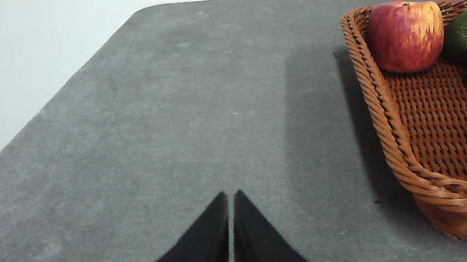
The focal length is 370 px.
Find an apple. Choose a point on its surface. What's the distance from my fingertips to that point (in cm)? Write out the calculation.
Where the fingertips would meet: pixel (234, 202), depth ≈ 12.3 cm
Apple: pixel (404, 29), depth ≈ 34.4 cm
Ahead = object depth - fingertip depth = 34.4 - 12.3 = 22.1 cm
Right of the fingertips ≈ 15.8 cm
Down from the fingertips ≈ -10.6 cm
Distance = √(ahead² + right² + down²) = √(22.1² + 15.8² + (-10.6)²) = 29.2 cm
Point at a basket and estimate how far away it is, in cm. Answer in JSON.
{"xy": [427, 112], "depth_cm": 32.4}
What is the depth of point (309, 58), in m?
0.460
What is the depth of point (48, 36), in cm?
79.5
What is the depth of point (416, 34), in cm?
34.2
